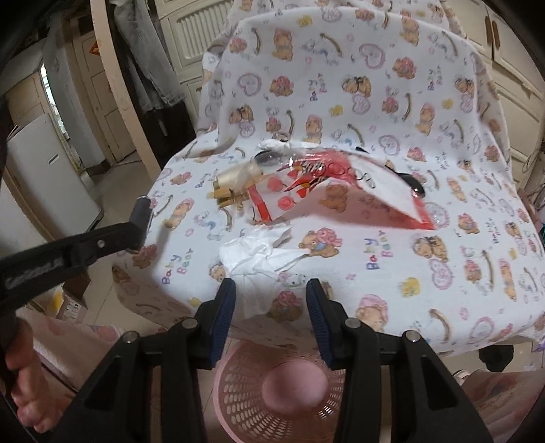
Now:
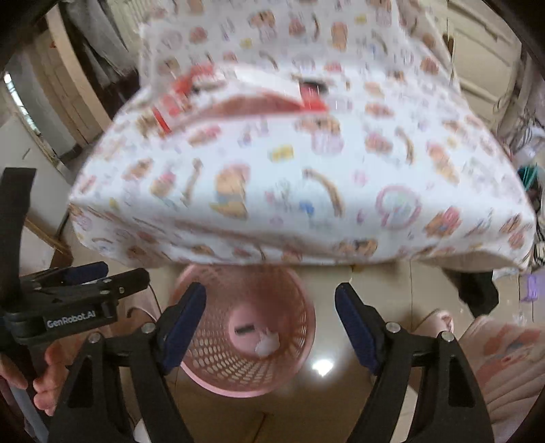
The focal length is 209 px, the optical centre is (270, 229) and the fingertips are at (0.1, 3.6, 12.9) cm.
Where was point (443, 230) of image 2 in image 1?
[499, 338]
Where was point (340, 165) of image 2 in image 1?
[451, 299]
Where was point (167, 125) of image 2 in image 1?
[270, 215]
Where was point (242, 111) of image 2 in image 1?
[351, 211]
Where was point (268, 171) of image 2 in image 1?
[401, 309]
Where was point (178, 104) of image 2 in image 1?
[292, 196]
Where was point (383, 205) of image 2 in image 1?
[473, 333]
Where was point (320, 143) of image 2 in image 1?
[437, 274]
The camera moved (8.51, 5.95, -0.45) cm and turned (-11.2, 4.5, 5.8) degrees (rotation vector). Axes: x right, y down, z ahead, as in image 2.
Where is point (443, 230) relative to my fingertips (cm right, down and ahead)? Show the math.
Match in image 1: (499, 338)
Lens distortion: too large to triangulate
Depth by eye ≈ 11.3 cm
Right of the camera ≈ 12.5 cm
Down from the camera ≈ 0.0 cm
Offset = (right, down, depth) - fingertips = (12.5, 0.0, 11.3) - (0.1, 3.6, 12.9) = (12.4, -3.6, -1.6) cm
Between the fingers? no
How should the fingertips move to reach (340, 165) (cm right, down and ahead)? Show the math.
Match in image 1: (451, 299)
Lens distortion: too large to triangulate
Depth by eye ≈ 12.7 cm
Right of the camera ≈ 4.6 cm
Down from the camera ≈ -4.2 cm
Offset = (right, down, depth) - fingertips = (4.6, -4.2, 12.7) - (0.1, 3.6, 12.9) = (4.5, -7.8, -0.2) cm
Between the fingers? no
